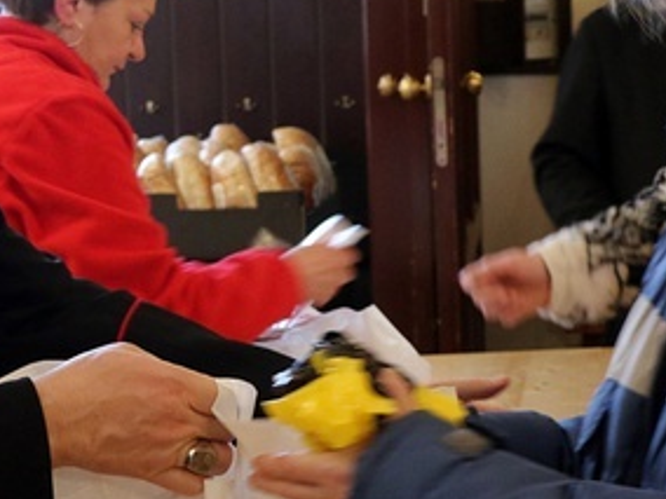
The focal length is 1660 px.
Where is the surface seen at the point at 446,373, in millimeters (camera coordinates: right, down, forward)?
(173, 190, 2541)

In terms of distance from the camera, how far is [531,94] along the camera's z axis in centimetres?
560

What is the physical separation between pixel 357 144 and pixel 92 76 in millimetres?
3350

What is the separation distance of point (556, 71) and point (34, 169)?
346cm

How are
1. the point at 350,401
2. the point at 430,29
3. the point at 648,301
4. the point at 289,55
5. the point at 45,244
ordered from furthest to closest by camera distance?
the point at 289,55
the point at 430,29
the point at 45,244
the point at 648,301
the point at 350,401

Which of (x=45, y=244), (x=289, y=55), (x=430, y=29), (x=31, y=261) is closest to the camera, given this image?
(x=31, y=261)

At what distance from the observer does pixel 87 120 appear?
2388 millimetres

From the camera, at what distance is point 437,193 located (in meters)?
3.93

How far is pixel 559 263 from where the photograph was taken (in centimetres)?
175

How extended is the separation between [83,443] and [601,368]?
1.44m

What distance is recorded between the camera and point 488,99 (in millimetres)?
5607

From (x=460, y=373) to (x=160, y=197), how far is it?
1.97m

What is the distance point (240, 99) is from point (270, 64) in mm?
166

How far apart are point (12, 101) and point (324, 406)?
135 centimetres

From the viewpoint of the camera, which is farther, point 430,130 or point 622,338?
point 430,130

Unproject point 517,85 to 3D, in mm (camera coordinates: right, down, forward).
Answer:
(614, -550, 5593)

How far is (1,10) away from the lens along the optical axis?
2.65 metres

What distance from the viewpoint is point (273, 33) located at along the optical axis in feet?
19.2

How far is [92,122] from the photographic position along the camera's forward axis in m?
2.39

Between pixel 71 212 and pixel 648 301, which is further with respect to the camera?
pixel 71 212

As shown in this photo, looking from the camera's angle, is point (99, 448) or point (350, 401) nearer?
point (350, 401)

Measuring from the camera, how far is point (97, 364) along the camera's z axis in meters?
1.36

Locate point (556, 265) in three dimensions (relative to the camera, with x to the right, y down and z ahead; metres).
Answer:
(0.23, 0.02, 1.75)
